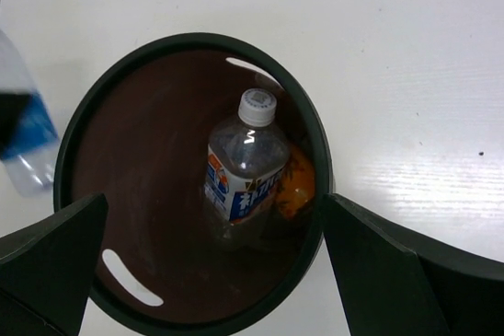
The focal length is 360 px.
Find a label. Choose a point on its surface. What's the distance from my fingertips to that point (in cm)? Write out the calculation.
Where the fingertips would meet: pixel (212, 202), depth ≈ 14.9 cm
Label: pixel (240, 198), depth ≈ 32.8 cm
Forward = object depth − fingertip depth = 32.8 − 14.9 = 17.9 cm
Right of the fingertips ≈ 2.2 cm
Down from the fingertips ≈ 2.2 cm
Distance = √(forward² + right² + down²) = √(17.9² + 2.2² + 2.2²) = 18.2 cm
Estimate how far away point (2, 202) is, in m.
0.639
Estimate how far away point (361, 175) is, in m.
0.413
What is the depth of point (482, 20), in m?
0.385
